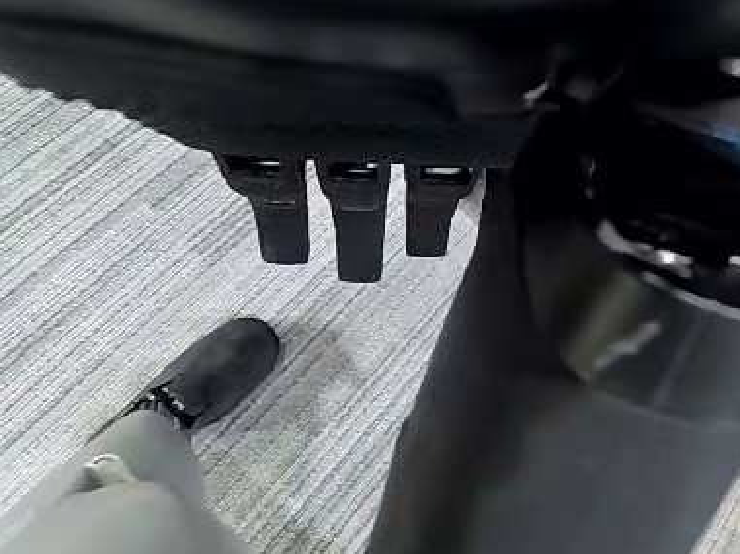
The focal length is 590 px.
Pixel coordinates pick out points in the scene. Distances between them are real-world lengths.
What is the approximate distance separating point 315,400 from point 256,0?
593 millimetres

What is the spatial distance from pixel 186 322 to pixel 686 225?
0.606 meters

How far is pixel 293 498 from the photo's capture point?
24.00 inches

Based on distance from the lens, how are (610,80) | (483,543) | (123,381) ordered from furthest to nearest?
(123,381) → (483,543) → (610,80)

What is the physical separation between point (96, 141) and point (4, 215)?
112 mm

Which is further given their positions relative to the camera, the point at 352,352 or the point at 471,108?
the point at 352,352

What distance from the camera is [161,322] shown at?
0.623m

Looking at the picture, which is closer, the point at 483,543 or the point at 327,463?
the point at 483,543

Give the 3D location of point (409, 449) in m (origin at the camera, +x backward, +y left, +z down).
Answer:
(-0.099, -0.007, 0.029)

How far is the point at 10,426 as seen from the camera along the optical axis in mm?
596

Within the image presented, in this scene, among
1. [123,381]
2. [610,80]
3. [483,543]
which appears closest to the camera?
[610,80]

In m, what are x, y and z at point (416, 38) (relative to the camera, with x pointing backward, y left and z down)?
(-0.058, -0.005, -0.023)

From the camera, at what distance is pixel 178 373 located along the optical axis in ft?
1.948

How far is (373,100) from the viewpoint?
0.215ft

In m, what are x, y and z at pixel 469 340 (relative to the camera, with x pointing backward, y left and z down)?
(-0.083, -0.014, 0.009)

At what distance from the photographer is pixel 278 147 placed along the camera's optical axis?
8.3 cm

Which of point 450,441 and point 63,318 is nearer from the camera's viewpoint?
point 450,441

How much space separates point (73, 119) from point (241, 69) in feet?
2.193

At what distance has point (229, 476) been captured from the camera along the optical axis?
60.7 cm

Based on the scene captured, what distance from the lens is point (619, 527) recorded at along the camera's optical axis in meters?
0.078

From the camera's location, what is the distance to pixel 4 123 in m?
0.640

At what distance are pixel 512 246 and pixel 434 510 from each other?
0.044 m

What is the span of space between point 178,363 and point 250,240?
143 millimetres
